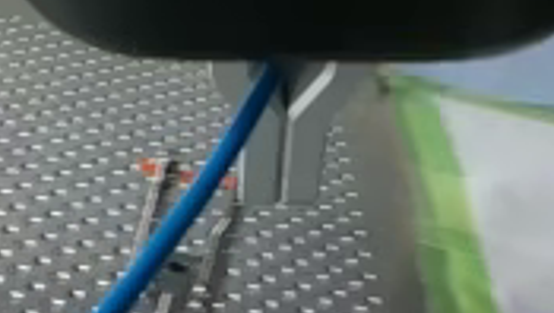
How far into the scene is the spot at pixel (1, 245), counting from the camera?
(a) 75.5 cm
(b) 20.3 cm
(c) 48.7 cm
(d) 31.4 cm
(c) 48.7 cm
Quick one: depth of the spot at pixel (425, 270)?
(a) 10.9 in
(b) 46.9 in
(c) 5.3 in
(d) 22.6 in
(d) 22.6 in
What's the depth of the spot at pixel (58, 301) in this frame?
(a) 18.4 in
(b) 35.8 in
(a) 18.4 in
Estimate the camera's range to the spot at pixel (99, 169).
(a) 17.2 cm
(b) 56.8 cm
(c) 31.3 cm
(b) 56.8 cm
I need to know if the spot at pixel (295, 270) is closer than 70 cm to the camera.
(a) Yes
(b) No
(a) Yes
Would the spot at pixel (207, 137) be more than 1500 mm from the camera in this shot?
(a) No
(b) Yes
(a) No
